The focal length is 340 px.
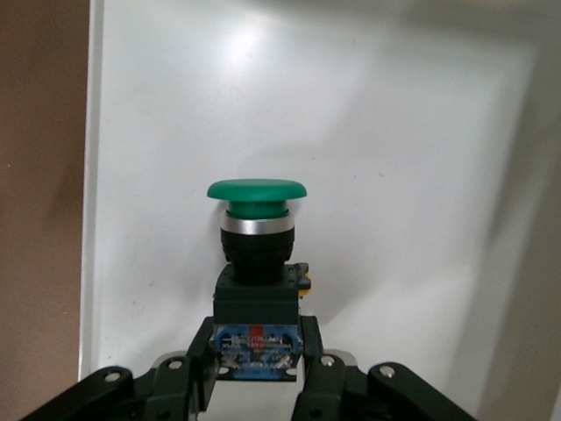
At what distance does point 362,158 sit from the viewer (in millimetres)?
162

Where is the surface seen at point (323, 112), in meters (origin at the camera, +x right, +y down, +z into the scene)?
(0.019, -0.046, 0.157)

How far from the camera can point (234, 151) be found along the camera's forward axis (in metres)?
0.158

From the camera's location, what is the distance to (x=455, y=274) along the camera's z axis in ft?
0.571

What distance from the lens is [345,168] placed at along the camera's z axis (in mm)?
163

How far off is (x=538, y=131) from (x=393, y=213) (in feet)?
0.260

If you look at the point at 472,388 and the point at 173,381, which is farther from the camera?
the point at 472,388

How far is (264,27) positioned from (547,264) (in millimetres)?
183

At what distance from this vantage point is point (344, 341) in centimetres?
18.0

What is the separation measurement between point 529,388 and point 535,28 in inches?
7.33

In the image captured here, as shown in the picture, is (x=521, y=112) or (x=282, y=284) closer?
(x=282, y=284)

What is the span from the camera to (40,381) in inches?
10.33

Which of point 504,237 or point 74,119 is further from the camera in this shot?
point 74,119

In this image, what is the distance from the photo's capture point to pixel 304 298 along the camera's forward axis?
6.85 inches

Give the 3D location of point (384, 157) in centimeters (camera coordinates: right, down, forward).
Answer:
(4.9, -2.6, 16.2)

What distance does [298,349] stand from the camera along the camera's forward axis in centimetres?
13.1

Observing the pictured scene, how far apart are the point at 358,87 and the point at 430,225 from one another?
0.076 meters

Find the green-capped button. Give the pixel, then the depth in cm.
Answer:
(257, 226), 12.6 cm
